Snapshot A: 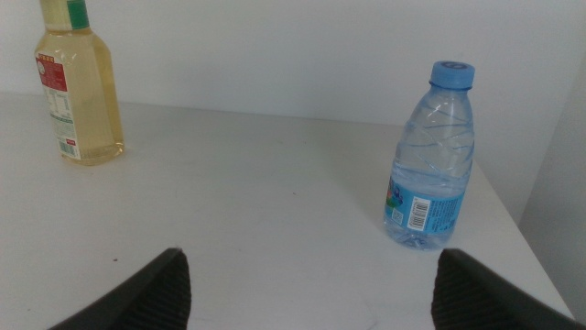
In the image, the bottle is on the left.
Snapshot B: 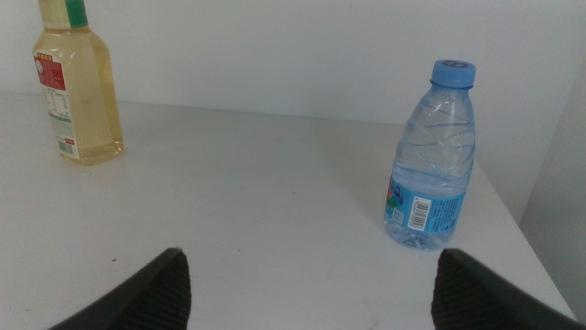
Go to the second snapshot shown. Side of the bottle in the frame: right.
